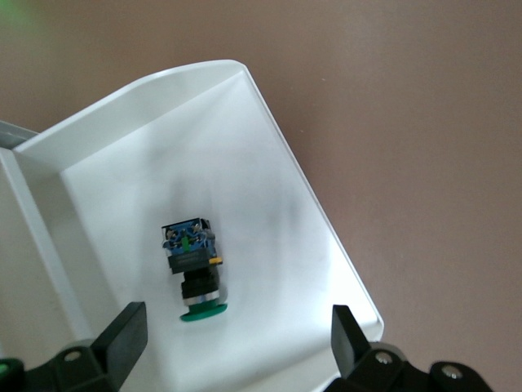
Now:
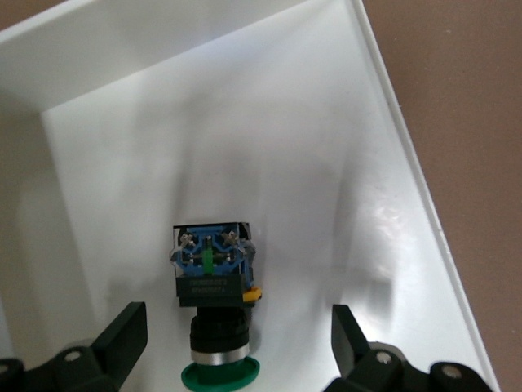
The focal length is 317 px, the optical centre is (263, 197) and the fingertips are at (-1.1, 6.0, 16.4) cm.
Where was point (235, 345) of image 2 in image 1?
[209, 290]
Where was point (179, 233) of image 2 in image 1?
[165, 231]
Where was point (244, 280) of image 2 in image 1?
[209, 251]
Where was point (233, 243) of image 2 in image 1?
[199, 231]
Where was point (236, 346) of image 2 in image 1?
[210, 290]
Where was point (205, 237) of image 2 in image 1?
[181, 230]
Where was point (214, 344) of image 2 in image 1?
[196, 290]
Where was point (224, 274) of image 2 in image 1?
[196, 249]
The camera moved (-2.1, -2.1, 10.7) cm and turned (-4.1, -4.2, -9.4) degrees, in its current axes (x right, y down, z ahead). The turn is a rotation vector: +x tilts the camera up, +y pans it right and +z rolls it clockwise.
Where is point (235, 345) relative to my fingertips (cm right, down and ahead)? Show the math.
Same point in image 1: (209, 290)
Lens distortion: small
Without the rotation = (209, 290) rotated by (4.1, 4.2, 9.4) degrees = (221, 257)
Parallax in y = 257 - 345 = -88 px
Pixels from centre = 257 - 197 = 60 px
Depth = (focal length * move down - pixels from centre * move ahead) / parallax = (317 * (-2.1) - 60 * 10.7) / (-88) = (-665.7 - 642) / (-88) = -1307.7 / (-88) = 14.9 cm
Right of the camera = (x - centre x) * depth / focal length = (235 - 263) * 14.9 / 317 = -1.3 cm
Down from the camera = (y - centre y) * depth / focal length = (345 - 197) * 14.9 / 317 = 7.0 cm
Offset = (right, down, depth) - fingertips = (-1.3, 7.0, 14.9) - (-1.1, 6.0, 16.4) = (-0.2, 1.0, -1.5) cm
If I closed now, would that point be between the fingertips? yes
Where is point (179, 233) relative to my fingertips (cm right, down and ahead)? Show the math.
Same point in image 1: (165, 231)
Lens distortion: small
Without the rotation = (165, 231) rotated by (4.1, 4.2, 9.4) degrees = (188, 194)
Parallax in y = 194 - 233 = -39 px
Pixels from centre = 194 - 197 = -3 px
Depth = (focal length * move down - pixels from centre * move ahead) / parallax = (317 * (-2.1) - (-3) * 10.7) / (-39) = (-665.7 - (-32.1)) / (-39) = -633.6 / (-39) = 16.2 cm
Right of the camera = (x - centre x) * depth / focal length = (179 - 263) * 16.2 / 317 = -4.3 cm
Down from the camera = (y - centre y) * depth / focal length = (233 - 197) * 16.2 / 317 = 1.8 cm
Offset = (right, down, depth) - fingertips = (-4.3, 1.8, 16.2) - (-1.1, 6.0, 16.4) = (-3.2, -4.2, -0.2) cm
If I closed now, would that point be between the fingertips? no
